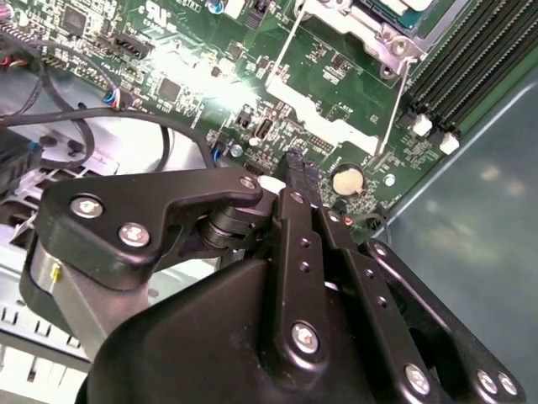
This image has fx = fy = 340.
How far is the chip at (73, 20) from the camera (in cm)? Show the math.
True size ≈ 1.2 cm
Opposite edges: (62, 18), (85, 24)
Apparent size = √((85 - 62)² + (24 - 18)²) = 24 px
Distance from the camera = focal length × true size / apparent size = 340 × 1.2 / 24 = 17.0 cm
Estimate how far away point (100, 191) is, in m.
0.077
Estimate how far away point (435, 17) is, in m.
0.164
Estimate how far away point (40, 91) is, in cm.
19.4
